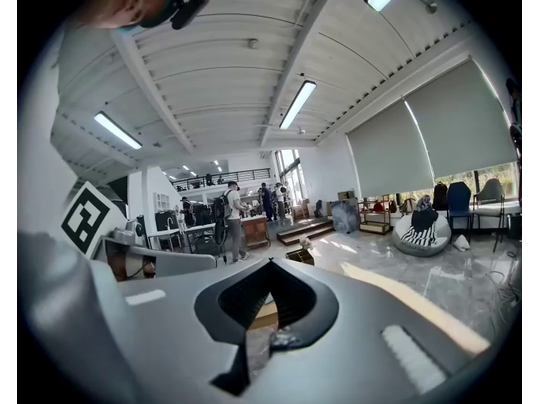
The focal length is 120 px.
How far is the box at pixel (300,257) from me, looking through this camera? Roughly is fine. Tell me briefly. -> 0.9 meters, roughly.
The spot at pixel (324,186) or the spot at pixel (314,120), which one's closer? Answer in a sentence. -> Pretty sure it's the spot at pixel (314,120).
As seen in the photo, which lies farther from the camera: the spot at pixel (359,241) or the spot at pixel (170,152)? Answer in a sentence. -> The spot at pixel (170,152) is farther.
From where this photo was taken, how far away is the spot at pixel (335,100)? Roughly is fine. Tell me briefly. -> Somewhere near 1.8 meters.
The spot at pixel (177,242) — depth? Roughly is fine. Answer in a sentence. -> I'd estimate 2.6 meters.
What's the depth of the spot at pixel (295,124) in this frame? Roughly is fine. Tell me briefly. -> About 2.6 meters from the camera.
